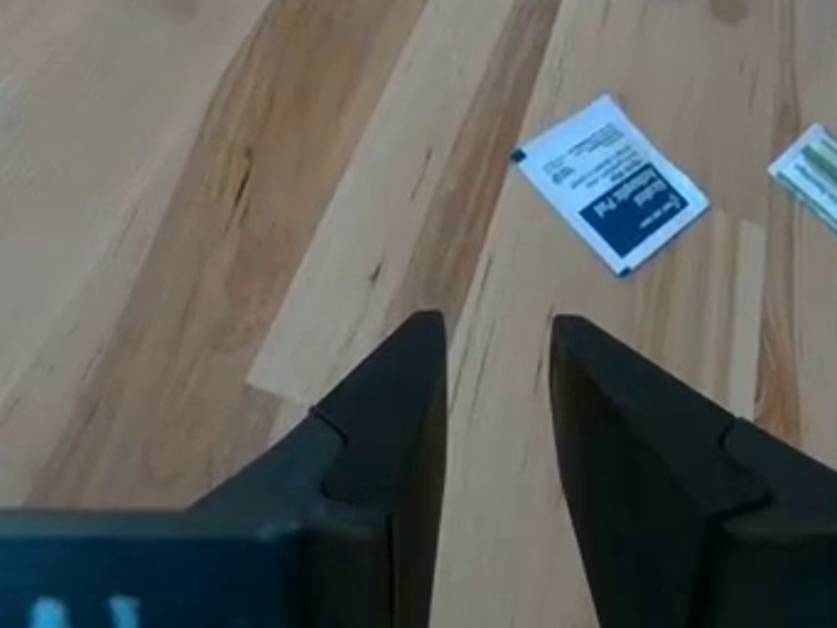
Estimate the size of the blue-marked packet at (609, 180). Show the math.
Actual size ≈ 5.1 cm
Edge pixels: (557, 123), (666, 242)
Apparent size = √((666 - 557)² + (242 - 123)²) = 161 px
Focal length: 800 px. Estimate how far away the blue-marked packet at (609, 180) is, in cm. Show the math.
Distance from the camera = focal length × actual size / apparent size = 800 × 5.1 / 161 = 25.3 cm
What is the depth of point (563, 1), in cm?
29.1
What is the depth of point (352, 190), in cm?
22.2
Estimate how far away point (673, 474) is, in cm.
6.6
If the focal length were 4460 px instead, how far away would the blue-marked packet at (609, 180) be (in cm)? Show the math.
Distance from the camera = focal length × actual size / apparent size = 4460 × 5.1 / 161 = 141.3 cm
